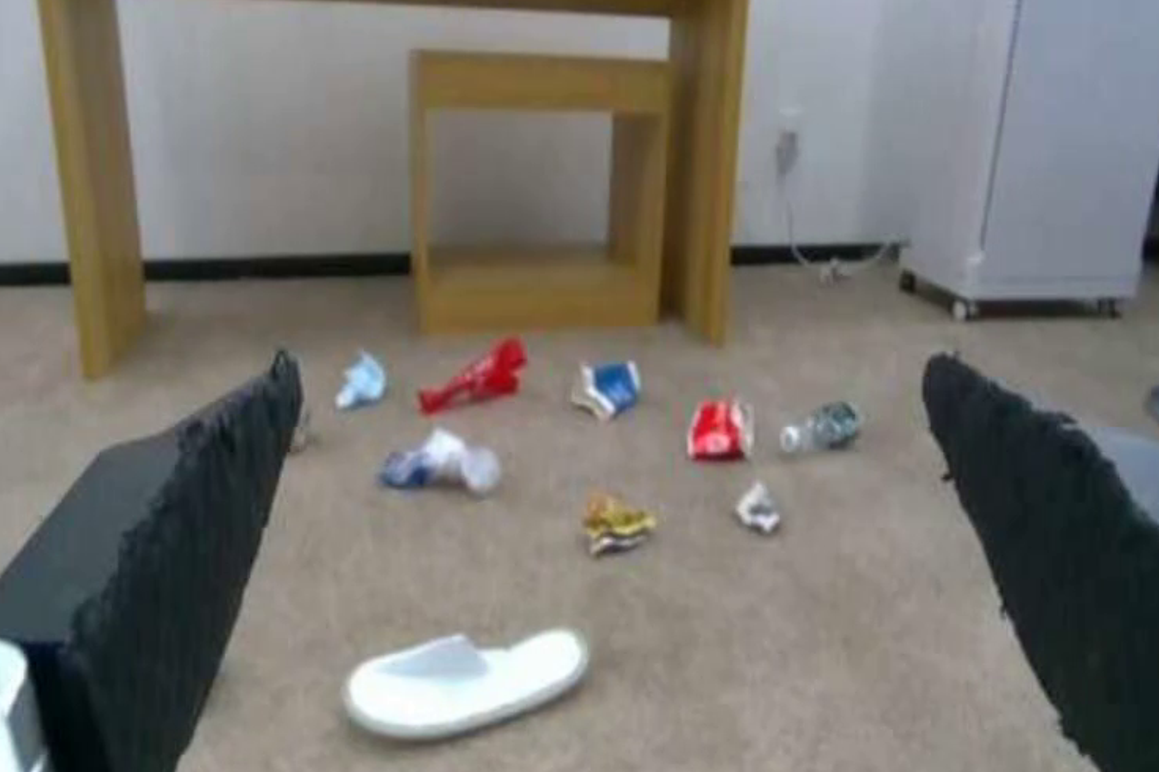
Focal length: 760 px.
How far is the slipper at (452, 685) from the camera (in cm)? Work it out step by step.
Real span ~ 25.2 cm
Endpoints: (350, 715), (587, 647)
Apparent span = sqrt((587 - 350)**2 + (715 - 647)**2) = 247 px
Distance = focal length * real span / apparent span = 760 * 25.2 / 247 = 77.5 cm
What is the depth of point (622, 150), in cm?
201.5
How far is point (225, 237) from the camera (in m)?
2.051
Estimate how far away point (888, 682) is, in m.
0.837
